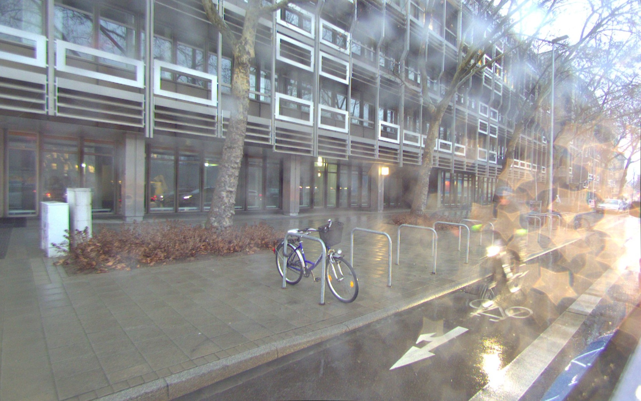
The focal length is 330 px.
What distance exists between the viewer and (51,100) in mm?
9174

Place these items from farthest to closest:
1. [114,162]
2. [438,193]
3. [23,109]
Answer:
1. [438,193]
2. [114,162]
3. [23,109]

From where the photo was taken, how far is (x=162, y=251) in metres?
6.58

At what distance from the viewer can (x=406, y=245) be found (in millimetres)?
9331

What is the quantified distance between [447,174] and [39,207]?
28272 millimetres

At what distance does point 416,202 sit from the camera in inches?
607

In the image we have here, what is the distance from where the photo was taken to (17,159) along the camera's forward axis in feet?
54.2

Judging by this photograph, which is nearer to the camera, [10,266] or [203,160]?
[10,266]

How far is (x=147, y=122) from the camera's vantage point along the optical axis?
35.4 ft

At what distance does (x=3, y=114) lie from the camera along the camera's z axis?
9.33 meters

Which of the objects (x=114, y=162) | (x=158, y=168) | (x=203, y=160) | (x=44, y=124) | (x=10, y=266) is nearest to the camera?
(x=10, y=266)

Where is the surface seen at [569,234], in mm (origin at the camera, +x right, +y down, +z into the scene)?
(10568, 1502, 13812)

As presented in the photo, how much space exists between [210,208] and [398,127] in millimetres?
15362

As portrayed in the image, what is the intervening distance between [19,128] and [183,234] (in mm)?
9022

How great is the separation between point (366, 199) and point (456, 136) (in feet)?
33.5

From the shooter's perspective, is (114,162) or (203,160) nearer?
(114,162)

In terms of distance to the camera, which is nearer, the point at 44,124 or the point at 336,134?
the point at 44,124

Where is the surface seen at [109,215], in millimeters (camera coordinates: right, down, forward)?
(-8296, 725, 13299)

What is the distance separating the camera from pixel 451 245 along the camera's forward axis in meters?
9.68

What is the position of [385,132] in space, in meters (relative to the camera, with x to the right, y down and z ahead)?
(4.52, -4.04, 21.63)

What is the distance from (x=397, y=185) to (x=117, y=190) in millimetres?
21153

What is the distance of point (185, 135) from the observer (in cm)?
1277

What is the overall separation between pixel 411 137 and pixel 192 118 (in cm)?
1594
